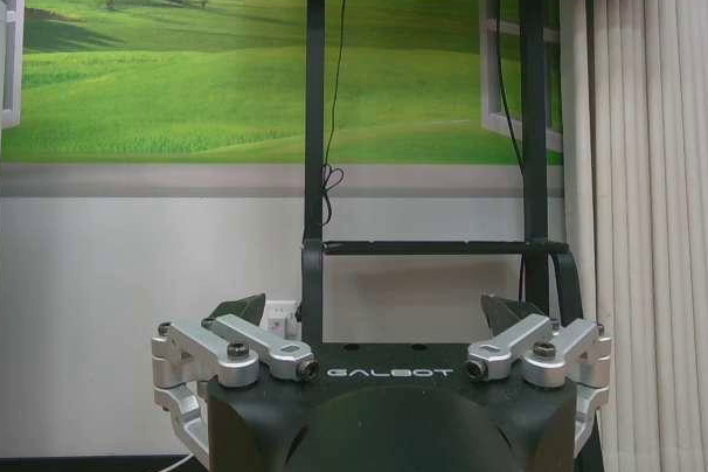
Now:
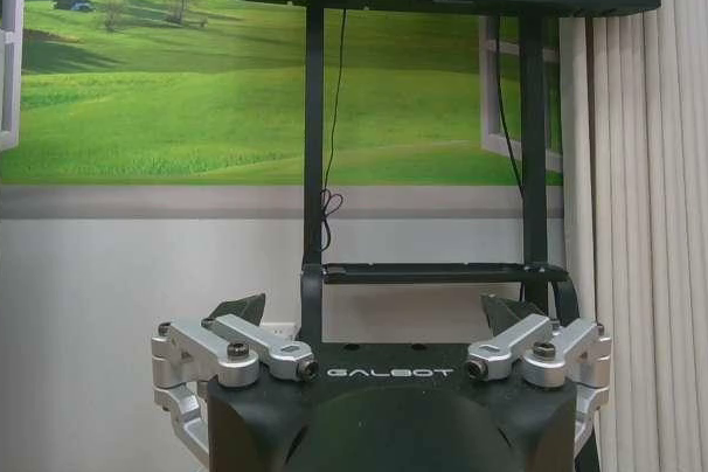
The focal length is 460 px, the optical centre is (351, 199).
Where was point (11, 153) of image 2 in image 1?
[12, 132]
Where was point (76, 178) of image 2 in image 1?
[77, 156]
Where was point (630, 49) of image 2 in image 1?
[630, 26]
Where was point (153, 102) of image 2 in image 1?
[154, 81]
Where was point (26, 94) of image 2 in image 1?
[27, 72]
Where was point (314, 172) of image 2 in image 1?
[315, 148]
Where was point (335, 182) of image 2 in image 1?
[336, 160]
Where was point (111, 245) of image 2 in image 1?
[113, 224]
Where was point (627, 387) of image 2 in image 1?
[628, 362]
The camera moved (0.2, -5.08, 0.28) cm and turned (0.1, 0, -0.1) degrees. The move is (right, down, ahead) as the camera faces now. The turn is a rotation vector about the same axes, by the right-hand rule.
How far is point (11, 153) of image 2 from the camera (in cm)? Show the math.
In image 1: (12, 132)
Lens distortion: small
Without the rotation = (12, 132) rotated by (-0.1, 0, 0.1) degrees = (12, 132)
Parallax in y = 132 − 153 = -21 px
Pixels from centre = 132 − 199 = -67 px
Depth = (focal length × move down − pixels from centre × move ahead) / parallax = (460 × (-5.08) − (-67) × 0.28) / (-21) = (-2336.8 − (-18.76)) / (-21) = -2318.04 / (-21) = 110.4 cm
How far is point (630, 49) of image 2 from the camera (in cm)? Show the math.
In image 1: (630, 26)
Lens distortion: small
Without the rotation = (630, 26) rotated by (-0.1, 0, 0.1) degrees = (630, 27)
Parallax in y = 27 − 49 = -22 px
Pixels from centre = 27 − 199 = -172 px
Depth = (focal length × move down − pixels from centre × move ahead) / parallax = (460 × (-5.08) − (-172) × 0.28) / (-22) = (-2336.8 − (-48.16)) / (-22) = -2288.64 / (-22) = 104.0 cm
